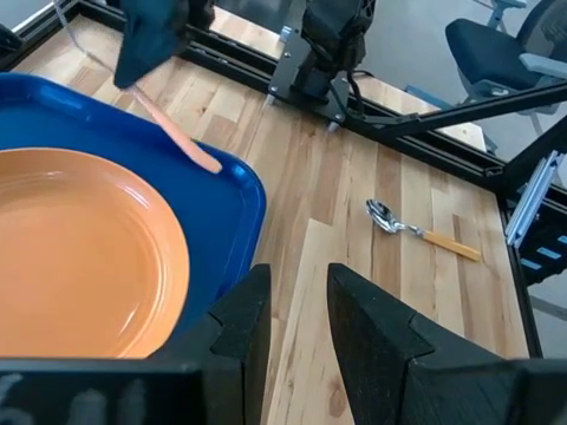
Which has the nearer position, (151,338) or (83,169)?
(151,338)

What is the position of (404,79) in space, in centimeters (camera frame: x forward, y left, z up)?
(255.2, -79.5, 87.5)

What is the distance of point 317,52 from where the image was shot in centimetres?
55.5

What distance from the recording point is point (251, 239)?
0.420 meters

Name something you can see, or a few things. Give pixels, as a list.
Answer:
- orange handle (178,135)

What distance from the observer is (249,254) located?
41.1 centimetres

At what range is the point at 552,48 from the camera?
1988mm

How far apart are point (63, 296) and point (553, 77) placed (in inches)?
87.55

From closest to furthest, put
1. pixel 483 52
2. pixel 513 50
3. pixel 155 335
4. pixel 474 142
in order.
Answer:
pixel 155 335 < pixel 474 142 < pixel 483 52 < pixel 513 50

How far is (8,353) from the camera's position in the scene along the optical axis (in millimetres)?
288

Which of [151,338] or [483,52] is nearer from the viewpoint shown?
[151,338]

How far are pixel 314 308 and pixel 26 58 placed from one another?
0.477m

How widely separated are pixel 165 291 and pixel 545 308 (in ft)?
6.876

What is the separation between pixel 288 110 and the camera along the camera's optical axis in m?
0.607

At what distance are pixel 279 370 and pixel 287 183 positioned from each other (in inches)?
9.48

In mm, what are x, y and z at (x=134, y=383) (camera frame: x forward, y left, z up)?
(35, 14, -16)

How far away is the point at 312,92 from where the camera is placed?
0.586m

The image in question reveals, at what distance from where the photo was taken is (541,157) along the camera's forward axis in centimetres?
60.4
